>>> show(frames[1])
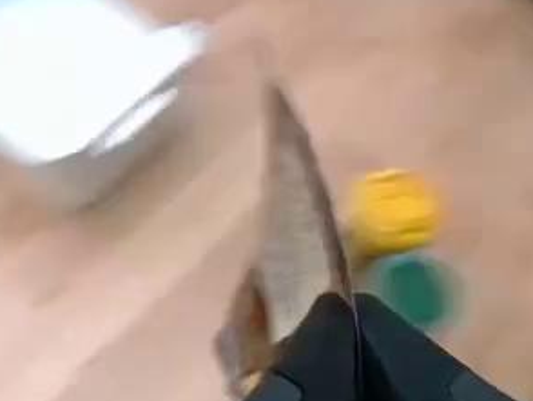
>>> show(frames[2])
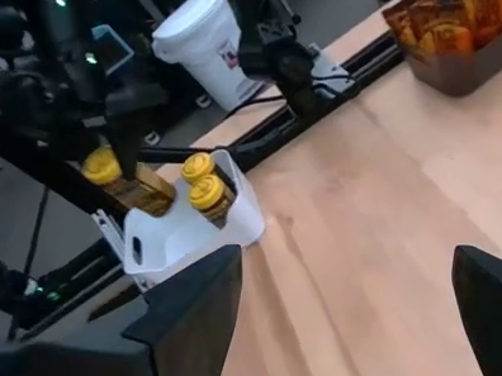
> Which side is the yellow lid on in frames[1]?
right
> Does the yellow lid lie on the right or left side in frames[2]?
left
